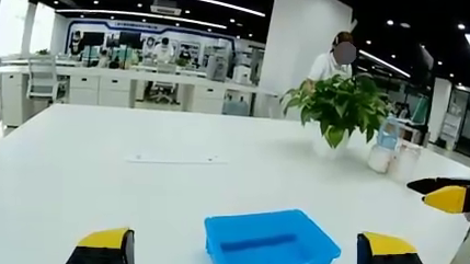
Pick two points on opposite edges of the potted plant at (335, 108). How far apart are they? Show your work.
True size ≈ 22.4 cm
Endpoints: (324, 80), (348, 138)
Size in the image = √((348 − 324)² + (138 − 80)²) = 63 px
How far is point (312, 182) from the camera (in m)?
0.61
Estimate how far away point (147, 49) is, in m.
5.13
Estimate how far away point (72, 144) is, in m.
0.52
